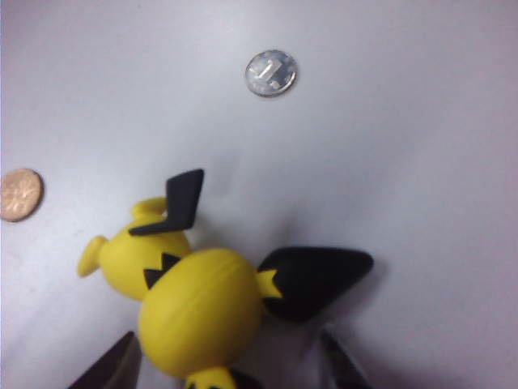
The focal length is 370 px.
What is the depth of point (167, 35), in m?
0.148
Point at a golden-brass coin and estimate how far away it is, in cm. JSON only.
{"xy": [18, 194], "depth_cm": 13.8}
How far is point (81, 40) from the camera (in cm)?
15.5
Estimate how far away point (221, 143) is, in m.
0.129
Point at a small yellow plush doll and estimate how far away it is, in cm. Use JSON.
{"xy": [194, 304], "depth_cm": 8.3}
